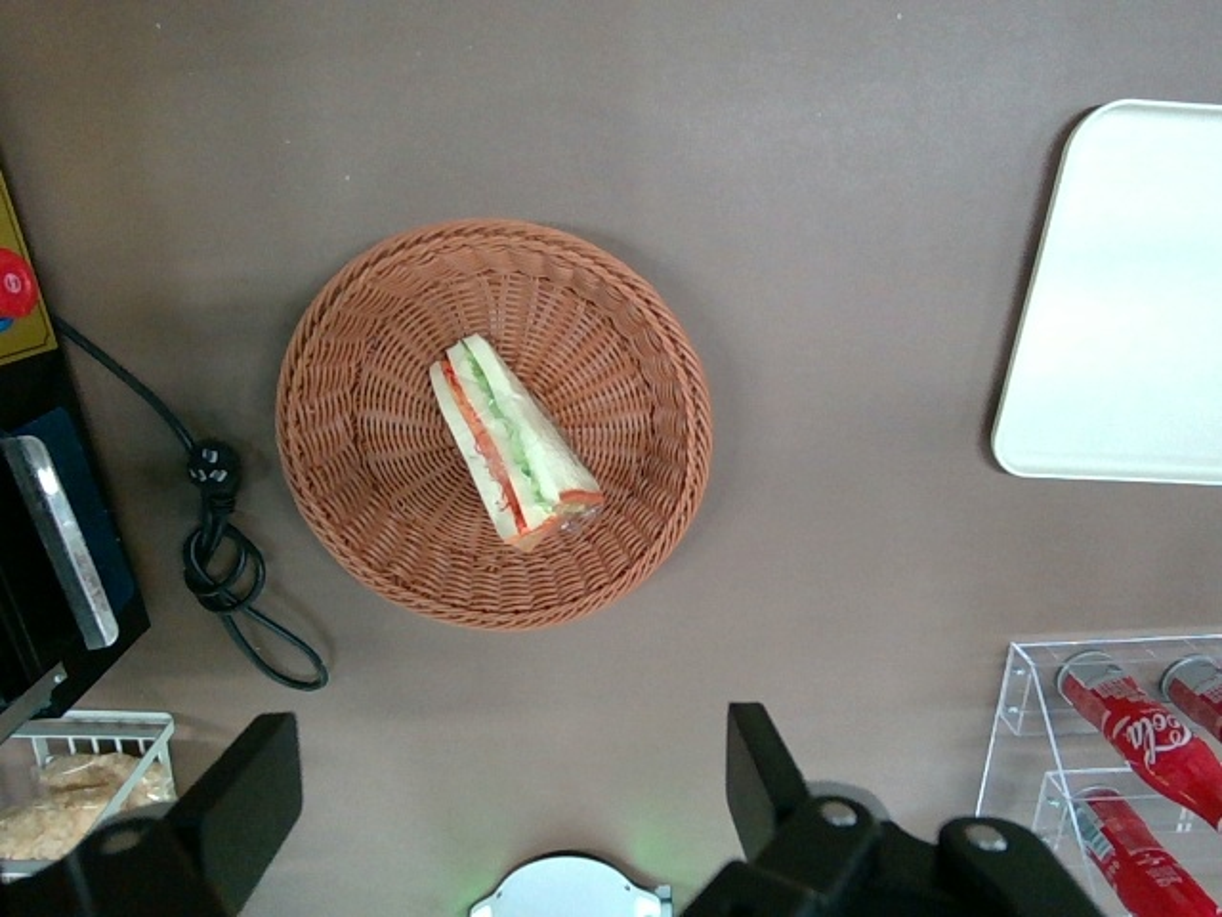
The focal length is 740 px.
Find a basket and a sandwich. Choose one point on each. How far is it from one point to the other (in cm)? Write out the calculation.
Basket: pixel (365, 459), depth ≈ 54.9 cm
Sandwich: pixel (510, 442), depth ≈ 46.0 cm
Difference across the image ≈ 12.1 cm
Depth difference = 54.9 - 46.0 = 8.9 cm
Straight-line distance = √(difference across the image² + depth difference²) = √(12.1² + 8.9²) = 15.0 cm
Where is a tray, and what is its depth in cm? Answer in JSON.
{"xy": [1129, 304], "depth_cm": 53.6}
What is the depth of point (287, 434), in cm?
49.5
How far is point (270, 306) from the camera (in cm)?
51.9
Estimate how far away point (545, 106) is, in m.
0.479
